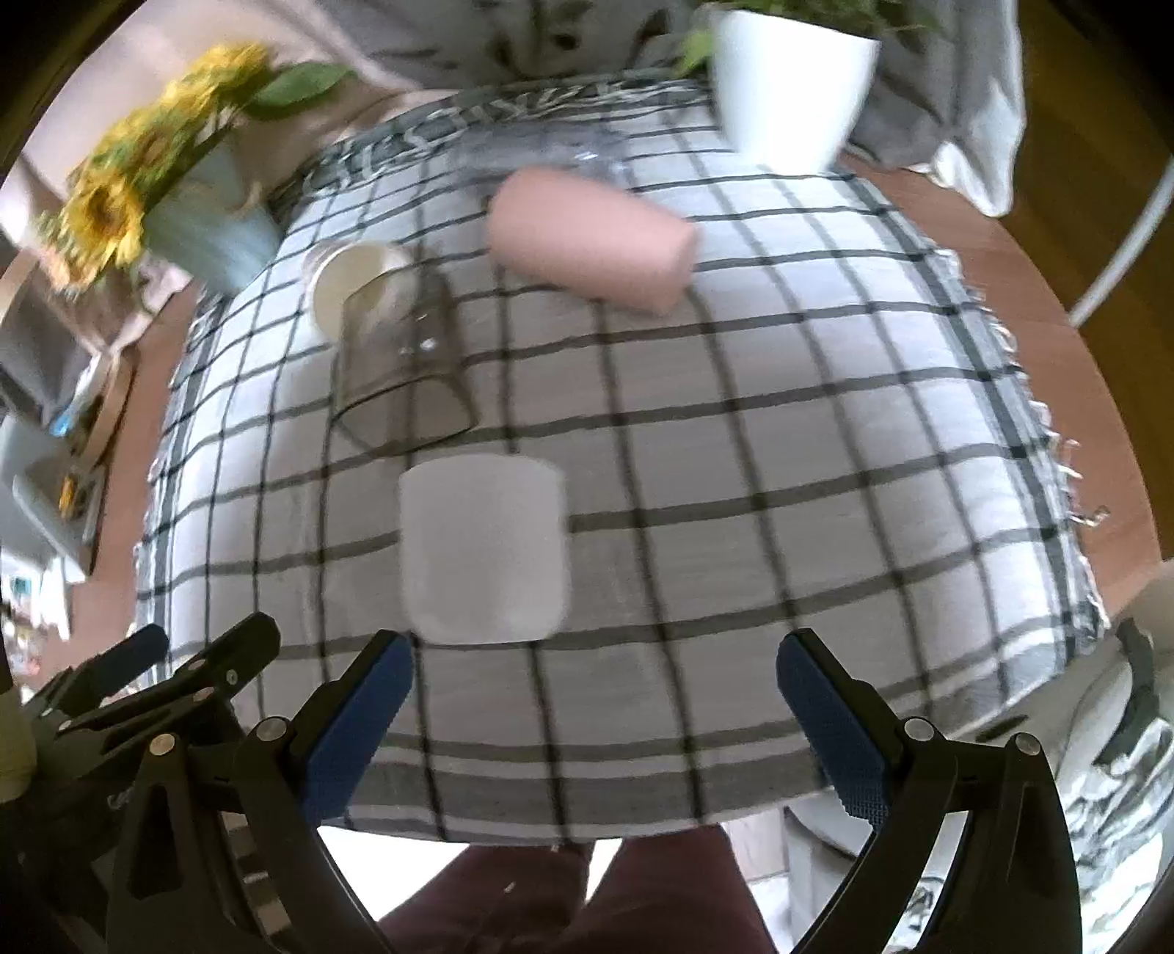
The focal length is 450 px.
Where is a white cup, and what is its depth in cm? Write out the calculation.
Position in the image: (483, 521)
Edge pixels: (480, 454), (487, 643)
Size in pixels = sqrt((487 - 480)^2 + (643 - 454)^2) = 189 px
Physical size: about 6.6 cm
Distance = focal length * physical size / size in pixels = 450 * 6.6 / 189 = 15.7 cm
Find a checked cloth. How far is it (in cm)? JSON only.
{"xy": [825, 445], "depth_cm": 21.0}
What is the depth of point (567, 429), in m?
0.229
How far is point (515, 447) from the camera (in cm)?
22.9
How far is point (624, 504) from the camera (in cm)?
21.2
